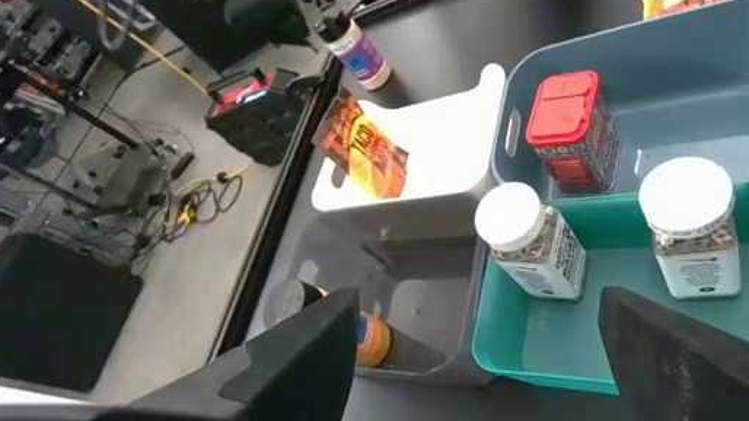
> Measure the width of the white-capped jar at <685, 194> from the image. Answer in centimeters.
4.2 cm
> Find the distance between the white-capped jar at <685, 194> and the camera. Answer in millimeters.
250 mm
